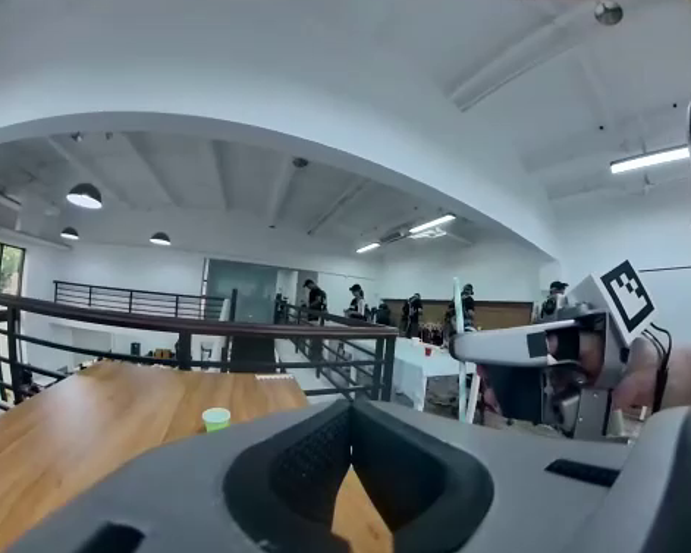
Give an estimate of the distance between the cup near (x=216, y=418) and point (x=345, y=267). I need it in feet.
22.7
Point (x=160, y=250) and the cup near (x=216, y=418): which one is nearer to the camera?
cup near (x=216, y=418)
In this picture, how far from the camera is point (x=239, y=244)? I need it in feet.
21.3
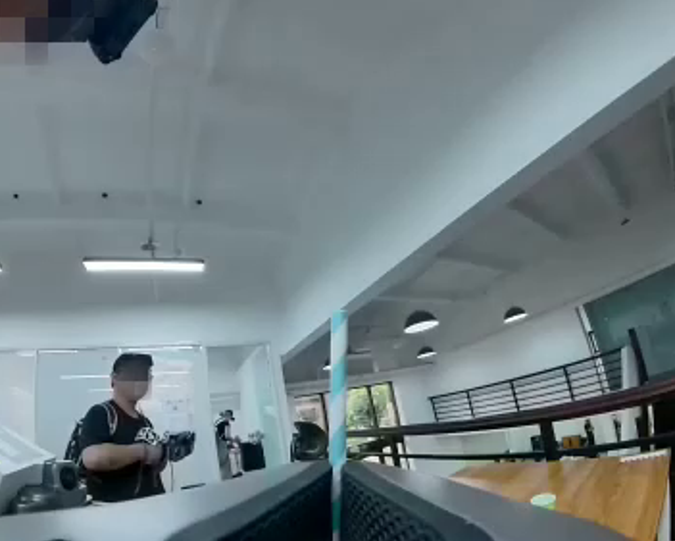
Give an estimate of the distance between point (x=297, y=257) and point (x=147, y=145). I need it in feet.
7.4
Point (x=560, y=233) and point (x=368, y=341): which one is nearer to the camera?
point (x=560, y=233)
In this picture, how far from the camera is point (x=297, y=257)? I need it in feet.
13.3
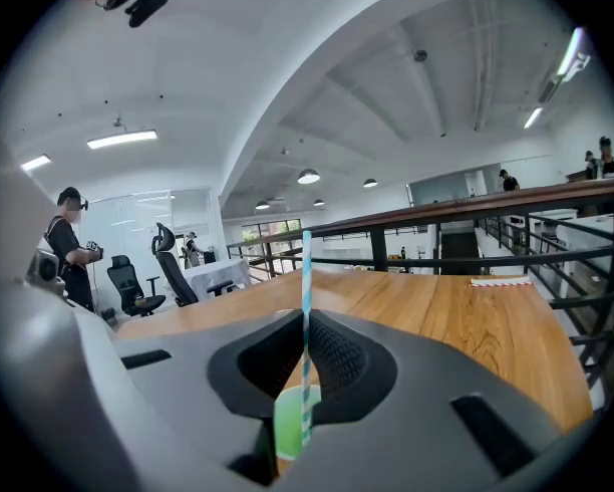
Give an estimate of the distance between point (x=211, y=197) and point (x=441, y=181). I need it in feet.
25.6
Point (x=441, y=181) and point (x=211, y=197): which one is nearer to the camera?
point (x=211, y=197)
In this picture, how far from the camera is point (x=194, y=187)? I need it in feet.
9.3
